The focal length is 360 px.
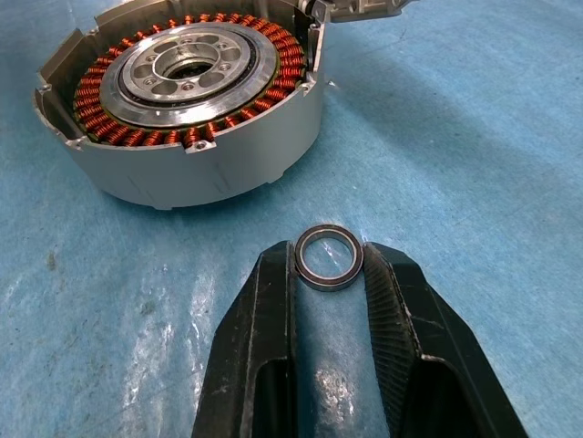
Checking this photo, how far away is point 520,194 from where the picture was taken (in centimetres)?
11.9

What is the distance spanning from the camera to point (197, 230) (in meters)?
0.12

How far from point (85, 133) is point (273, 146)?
63mm

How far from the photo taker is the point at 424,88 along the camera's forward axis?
6.06 inches

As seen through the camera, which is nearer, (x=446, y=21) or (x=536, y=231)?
(x=536, y=231)

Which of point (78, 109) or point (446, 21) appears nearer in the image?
point (78, 109)

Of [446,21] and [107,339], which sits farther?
[446,21]

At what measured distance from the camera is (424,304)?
6.9 centimetres

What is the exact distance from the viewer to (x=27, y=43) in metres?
0.20

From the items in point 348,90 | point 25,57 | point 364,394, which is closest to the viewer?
point 364,394

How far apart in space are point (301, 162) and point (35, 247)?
0.317ft

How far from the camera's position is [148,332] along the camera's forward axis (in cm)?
10.2

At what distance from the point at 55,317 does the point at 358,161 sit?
0.11 m

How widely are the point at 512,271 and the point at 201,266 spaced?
92mm

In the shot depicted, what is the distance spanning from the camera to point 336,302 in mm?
102

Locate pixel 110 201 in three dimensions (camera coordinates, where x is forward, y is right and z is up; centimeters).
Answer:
(13.1, -6.5, 0.7)

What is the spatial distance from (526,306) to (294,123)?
0.274ft

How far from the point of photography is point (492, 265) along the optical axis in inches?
4.16

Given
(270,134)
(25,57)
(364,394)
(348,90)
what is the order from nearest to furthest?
(364,394), (270,134), (348,90), (25,57)

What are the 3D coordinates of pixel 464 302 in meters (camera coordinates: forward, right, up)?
(0.100, 0.049, -0.023)

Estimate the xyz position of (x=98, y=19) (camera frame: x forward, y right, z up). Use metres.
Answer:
(0.141, -0.075, 0.079)

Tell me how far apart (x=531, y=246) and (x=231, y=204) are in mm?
95

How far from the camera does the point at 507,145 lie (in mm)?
133
